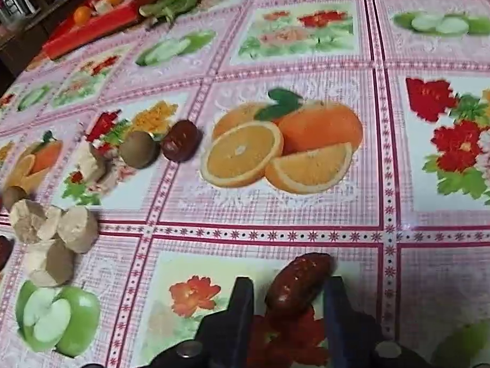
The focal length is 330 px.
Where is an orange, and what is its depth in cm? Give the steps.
Position in the image: (237, 159)
Opposite edges: (204, 178), (280, 133)
Span in pixels = √((280 − 204)² + (178 − 133)²) = 88 px
True span ≈ 5.0 cm
Distance from the camera = focal length × true span ÷ span in pixels = 330 × 5.0 ÷ 88 = 18.8 cm
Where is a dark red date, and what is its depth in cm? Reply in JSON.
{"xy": [181, 142], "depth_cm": 18.1}
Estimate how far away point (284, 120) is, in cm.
18.8
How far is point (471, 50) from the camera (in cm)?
19.0
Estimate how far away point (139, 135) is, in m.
0.184
